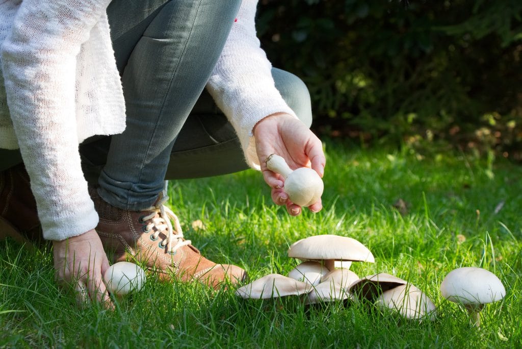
Ignore everything else; how wide is the brown leather shoe located at x=158, y=243?
Maybe 0.3 feet.
Along its longest axis, how long is the mushroom cap located at x=330, y=248?
0.4 feet end to end.
Can you estimate how far the ribbed sweater cuff located at x=70, y=224 is from the mushroom cap located at x=330, y=248?
Best guess: 1.2 feet.
how far away is the brown leather shoe located at x=158, y=243 from the camera in this shot
The brown leather shoe located at x=158, y=243 sits about 4.5 feet away.
